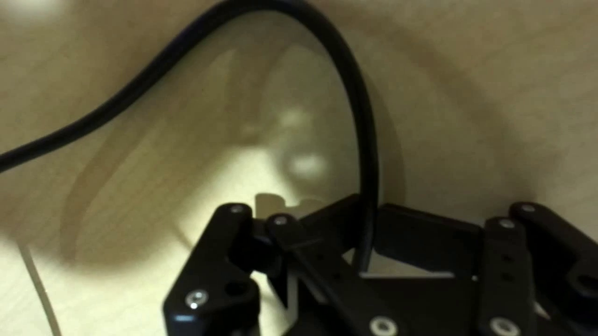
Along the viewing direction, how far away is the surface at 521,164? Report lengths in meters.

0.130 m.

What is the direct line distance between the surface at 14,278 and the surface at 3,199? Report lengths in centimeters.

5.7 cm.

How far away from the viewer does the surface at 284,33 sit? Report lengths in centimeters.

13.9 cm.

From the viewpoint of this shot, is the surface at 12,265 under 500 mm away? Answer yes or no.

Yes.

